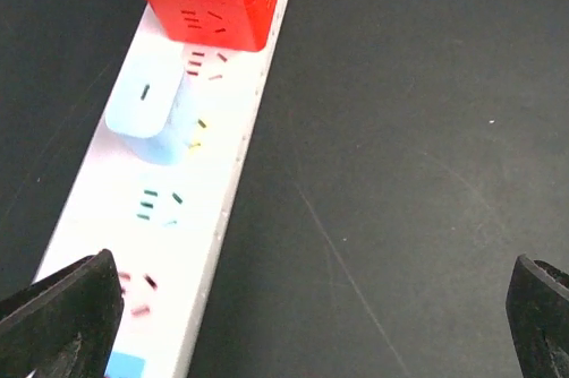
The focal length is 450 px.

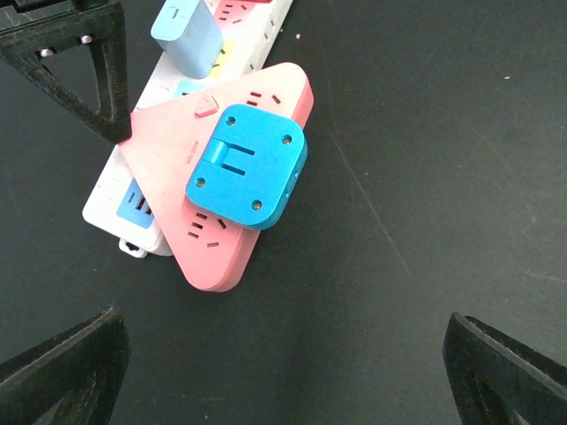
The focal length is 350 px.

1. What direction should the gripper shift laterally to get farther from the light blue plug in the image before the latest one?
right
